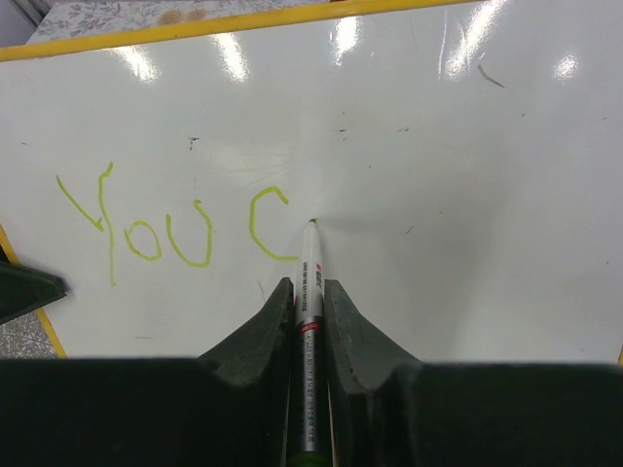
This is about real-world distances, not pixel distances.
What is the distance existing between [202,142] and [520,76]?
0.457 ft

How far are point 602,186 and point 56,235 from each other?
27.8 centimetres

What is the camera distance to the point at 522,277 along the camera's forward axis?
0.203m

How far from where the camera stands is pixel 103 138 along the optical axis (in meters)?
0.207

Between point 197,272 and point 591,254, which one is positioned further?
point 197,272

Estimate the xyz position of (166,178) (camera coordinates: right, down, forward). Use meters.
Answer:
(-0.072, -0.027, 0.211)

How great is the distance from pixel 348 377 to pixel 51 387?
0.045 meters

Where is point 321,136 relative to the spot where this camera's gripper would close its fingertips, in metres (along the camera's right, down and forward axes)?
(0.005, -0.063, 0.039)

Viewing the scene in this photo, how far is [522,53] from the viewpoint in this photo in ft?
0.534

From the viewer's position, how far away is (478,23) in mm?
161

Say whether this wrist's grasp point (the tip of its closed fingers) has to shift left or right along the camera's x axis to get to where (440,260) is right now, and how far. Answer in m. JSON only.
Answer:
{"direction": "right", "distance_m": 0.063}

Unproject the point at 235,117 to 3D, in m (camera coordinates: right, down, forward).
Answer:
(-0.035, -0.053, 0.191)

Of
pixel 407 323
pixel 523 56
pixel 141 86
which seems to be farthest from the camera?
pixel 407 323

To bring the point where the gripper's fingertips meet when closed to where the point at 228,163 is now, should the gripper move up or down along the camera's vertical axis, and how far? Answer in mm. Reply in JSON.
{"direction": "up", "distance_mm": 53}

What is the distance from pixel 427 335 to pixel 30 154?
23.0 centimetres

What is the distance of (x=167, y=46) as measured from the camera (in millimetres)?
182

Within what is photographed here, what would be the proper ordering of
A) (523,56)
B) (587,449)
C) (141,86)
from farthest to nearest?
(141,86) > (523,56) > (587,449)

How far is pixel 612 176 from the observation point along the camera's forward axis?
6.96 inches

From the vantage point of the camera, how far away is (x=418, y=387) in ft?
0.112

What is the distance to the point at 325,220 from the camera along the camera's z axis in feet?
0.676

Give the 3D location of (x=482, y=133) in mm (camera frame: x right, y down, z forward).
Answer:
(72, -42, 177)

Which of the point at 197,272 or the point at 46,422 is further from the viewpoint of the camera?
the point at 197,272

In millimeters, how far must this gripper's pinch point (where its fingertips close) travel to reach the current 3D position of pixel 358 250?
67

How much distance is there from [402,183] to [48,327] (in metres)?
0.246

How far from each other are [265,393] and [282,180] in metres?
0.149

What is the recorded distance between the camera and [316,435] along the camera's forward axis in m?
0.087

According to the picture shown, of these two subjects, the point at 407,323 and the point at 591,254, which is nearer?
the point at 591,254
